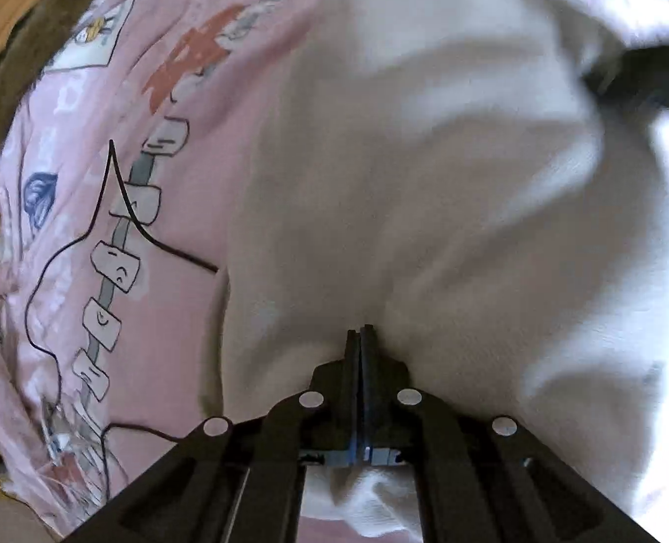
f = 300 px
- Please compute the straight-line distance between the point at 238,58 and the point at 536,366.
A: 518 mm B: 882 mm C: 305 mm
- C
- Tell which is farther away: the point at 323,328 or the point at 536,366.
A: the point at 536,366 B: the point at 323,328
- B
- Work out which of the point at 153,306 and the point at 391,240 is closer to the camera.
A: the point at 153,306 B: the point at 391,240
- B
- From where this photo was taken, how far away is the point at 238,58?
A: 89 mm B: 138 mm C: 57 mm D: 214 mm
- D
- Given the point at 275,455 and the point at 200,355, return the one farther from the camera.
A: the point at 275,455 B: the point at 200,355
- B
